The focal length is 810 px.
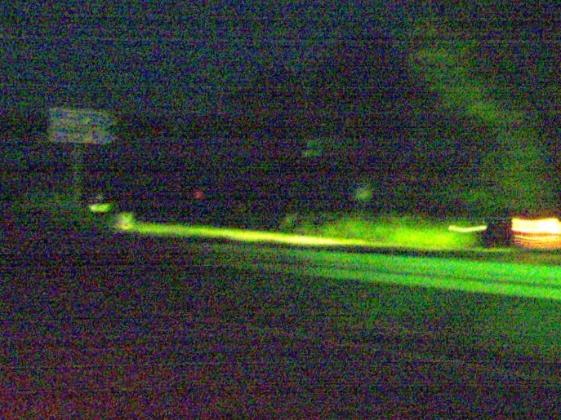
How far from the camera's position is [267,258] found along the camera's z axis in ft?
34.5

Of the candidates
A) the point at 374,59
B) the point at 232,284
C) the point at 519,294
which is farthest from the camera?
the point at 374,59

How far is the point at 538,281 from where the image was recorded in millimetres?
7326

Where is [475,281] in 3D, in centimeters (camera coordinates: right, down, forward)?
(194, 70, 793)

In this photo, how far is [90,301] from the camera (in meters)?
11.7

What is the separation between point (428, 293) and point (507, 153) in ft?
98.5

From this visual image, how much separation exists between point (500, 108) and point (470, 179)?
26.1 ft

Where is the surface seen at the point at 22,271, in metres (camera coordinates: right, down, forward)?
(-4.46, 1.05, 15.77)

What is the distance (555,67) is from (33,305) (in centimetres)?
2284

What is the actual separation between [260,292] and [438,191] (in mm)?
32219

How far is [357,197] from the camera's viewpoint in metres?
50.8

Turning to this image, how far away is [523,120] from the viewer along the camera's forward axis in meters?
33.5

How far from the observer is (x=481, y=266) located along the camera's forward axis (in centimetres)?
780

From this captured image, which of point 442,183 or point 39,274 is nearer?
point 39,274

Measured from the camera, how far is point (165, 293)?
1195 cm

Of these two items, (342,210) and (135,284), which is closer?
(135,284)

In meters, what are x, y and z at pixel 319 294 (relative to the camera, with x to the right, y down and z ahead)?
(0.50, 0.99, 10.06)

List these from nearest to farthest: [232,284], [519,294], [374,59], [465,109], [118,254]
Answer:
[519,294], [232,284], [118,254], [465,109], [374,59]

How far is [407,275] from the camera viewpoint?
870 centimetres

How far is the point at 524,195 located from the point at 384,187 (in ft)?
44.9

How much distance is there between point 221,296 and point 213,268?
4.55 feet

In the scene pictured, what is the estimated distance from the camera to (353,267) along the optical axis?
30.9 feet

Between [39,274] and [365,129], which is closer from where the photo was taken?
[39,274]
